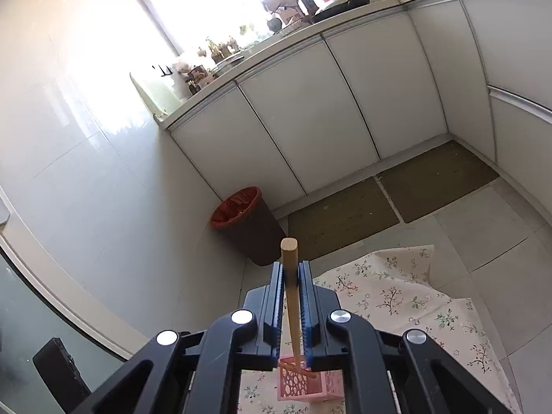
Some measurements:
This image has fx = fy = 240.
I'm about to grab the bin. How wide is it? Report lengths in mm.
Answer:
215 mm
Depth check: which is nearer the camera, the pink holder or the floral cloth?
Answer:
the pink holder
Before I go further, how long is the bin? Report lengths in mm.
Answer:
367 mm
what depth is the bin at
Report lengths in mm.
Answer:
948 mm
